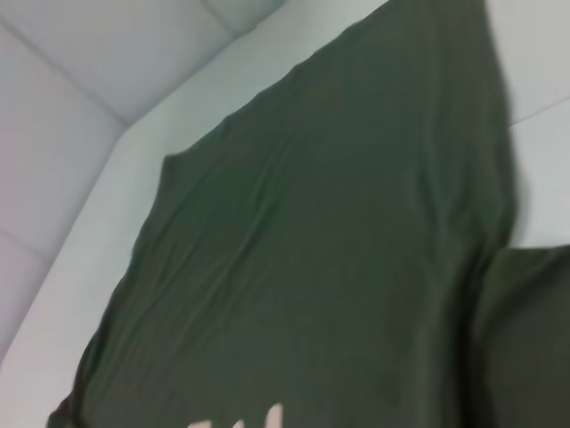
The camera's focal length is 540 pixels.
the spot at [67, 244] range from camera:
103.3 cm
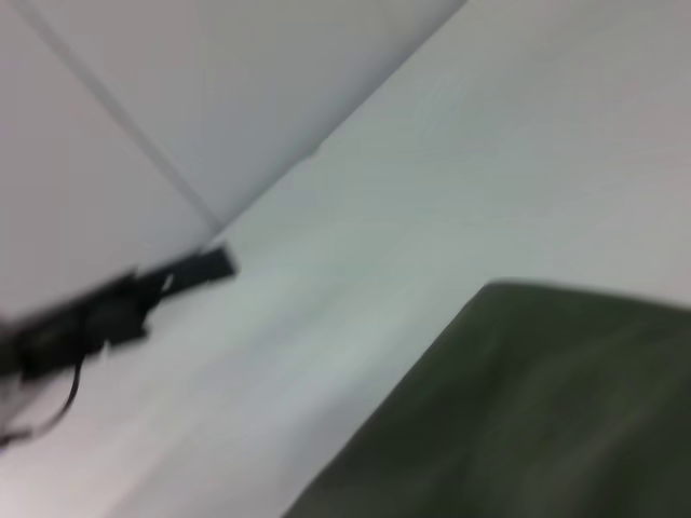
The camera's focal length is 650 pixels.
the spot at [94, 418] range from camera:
63.5 cm
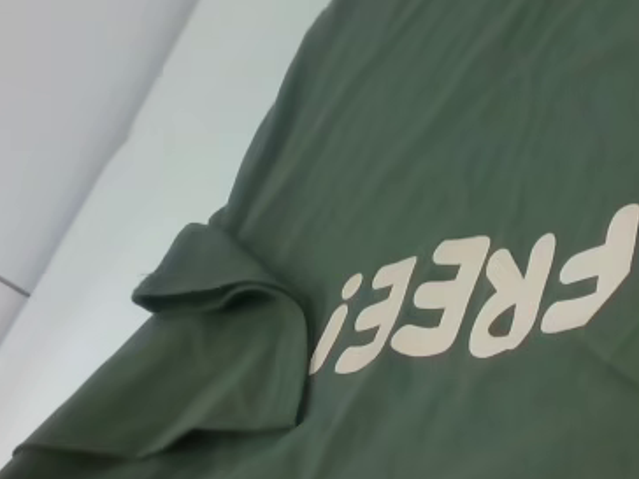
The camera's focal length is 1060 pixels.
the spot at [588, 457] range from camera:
29.7 cm
